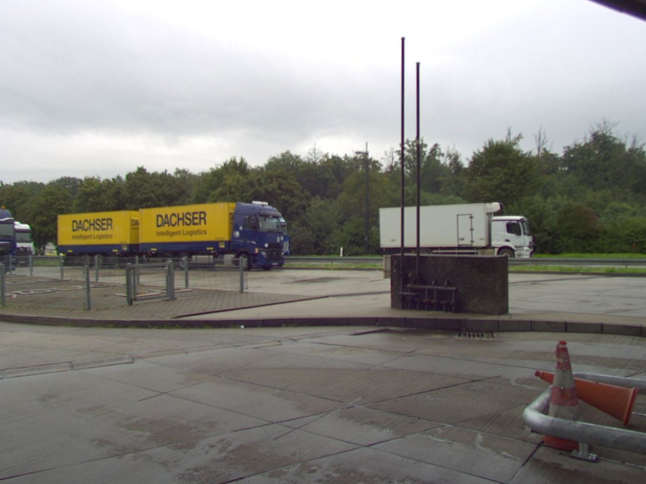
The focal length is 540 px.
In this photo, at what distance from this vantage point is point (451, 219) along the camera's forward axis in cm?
3709

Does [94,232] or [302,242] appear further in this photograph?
[302,242]

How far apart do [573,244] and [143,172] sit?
156 ft

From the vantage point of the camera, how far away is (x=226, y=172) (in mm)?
56478

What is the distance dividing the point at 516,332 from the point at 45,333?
26.4 feet

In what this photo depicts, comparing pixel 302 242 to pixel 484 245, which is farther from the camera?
pixel 302 242

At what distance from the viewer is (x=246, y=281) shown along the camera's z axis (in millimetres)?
14448

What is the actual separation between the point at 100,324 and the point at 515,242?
30694 mm

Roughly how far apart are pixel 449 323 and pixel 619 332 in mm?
2525

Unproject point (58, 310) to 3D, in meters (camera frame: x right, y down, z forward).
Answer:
(-5.65, 1.42, 11.07)

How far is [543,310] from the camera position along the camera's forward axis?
37.2 ft

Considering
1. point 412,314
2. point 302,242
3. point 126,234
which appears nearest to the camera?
point 412,314

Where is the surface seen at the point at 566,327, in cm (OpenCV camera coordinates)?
(391, 134, 893)

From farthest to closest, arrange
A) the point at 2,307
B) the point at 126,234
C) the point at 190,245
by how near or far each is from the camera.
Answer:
the point at 126,234 > the point at 190,245 > the point at 2,307

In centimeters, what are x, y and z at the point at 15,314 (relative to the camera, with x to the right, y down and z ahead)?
(-636, 146, 1067)

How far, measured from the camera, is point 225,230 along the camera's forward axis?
103 feet

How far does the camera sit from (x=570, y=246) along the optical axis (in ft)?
138

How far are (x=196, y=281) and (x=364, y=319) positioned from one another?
7.57 m

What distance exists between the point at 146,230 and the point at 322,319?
1098 inches

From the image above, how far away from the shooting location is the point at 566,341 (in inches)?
322

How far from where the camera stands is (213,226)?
3183 cm

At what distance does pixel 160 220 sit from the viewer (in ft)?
112
